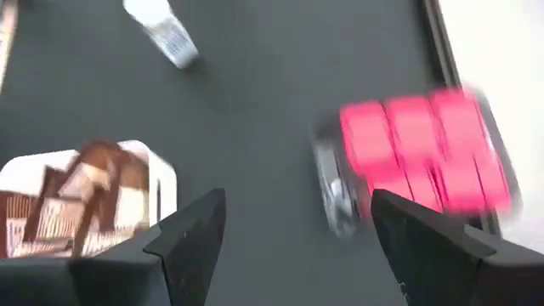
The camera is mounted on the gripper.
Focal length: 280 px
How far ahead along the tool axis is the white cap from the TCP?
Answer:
Approx. 0.290 m.
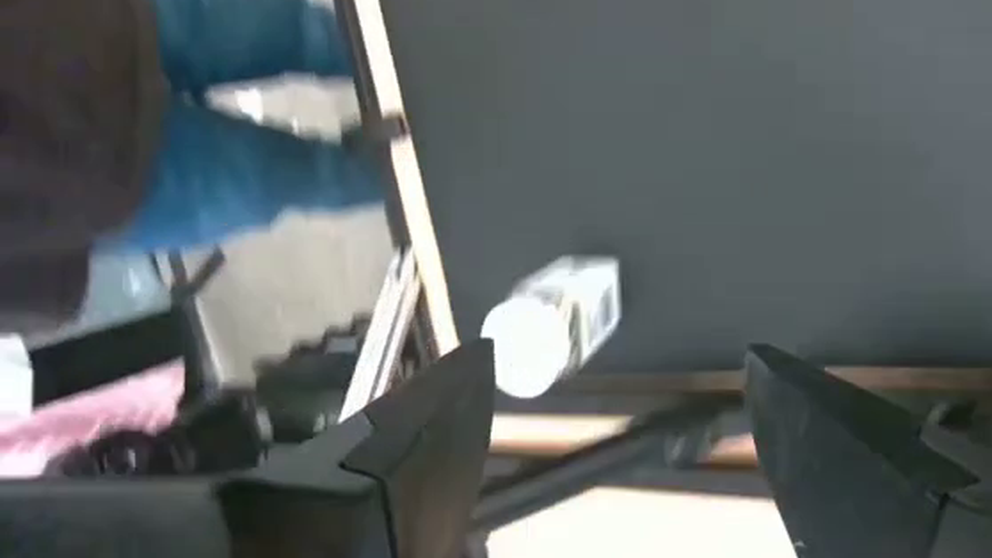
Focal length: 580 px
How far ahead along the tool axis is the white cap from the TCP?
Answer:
Approx. 0.162 m.
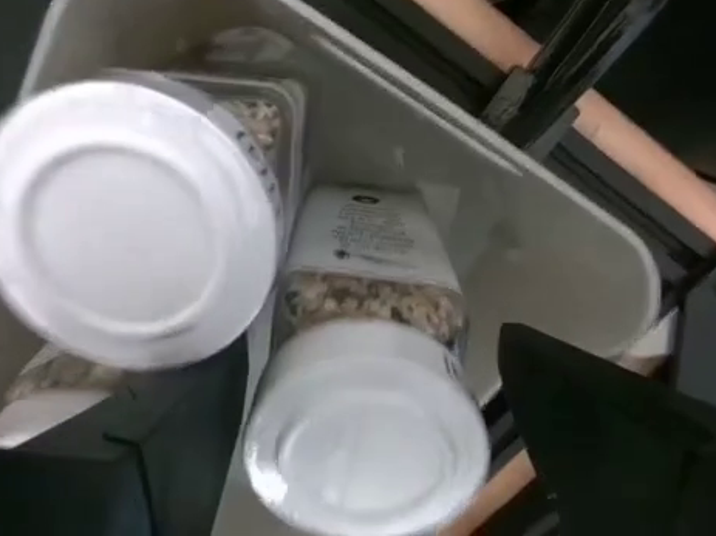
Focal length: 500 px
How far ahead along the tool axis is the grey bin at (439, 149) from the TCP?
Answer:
Approx. 0.071 m.
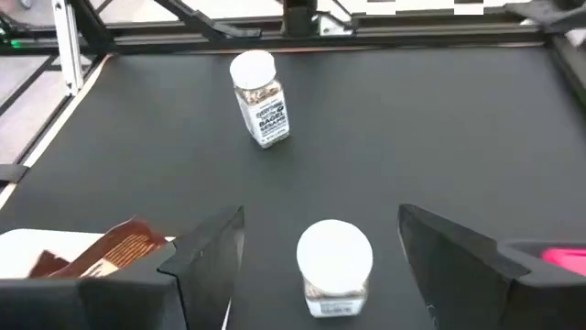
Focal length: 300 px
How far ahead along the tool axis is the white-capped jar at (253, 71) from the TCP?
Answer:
Approx. 0.215 m.
